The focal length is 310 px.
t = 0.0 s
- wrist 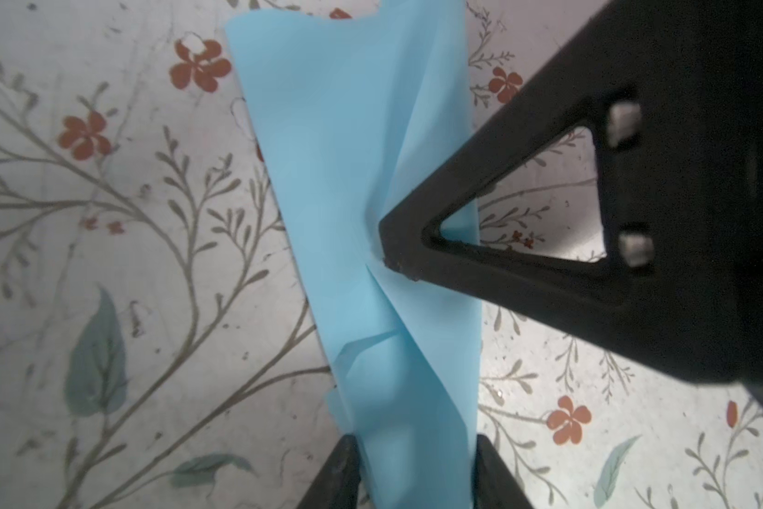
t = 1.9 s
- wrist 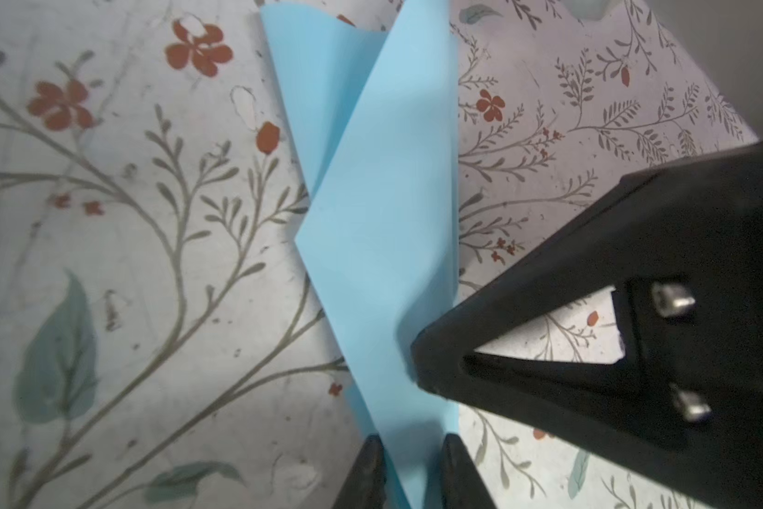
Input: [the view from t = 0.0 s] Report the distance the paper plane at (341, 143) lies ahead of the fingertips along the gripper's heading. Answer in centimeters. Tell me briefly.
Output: 4.9 centimeters.
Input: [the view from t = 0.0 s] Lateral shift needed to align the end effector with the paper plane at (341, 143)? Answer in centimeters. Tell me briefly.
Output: 2.2 centimeters to the left, roughly.
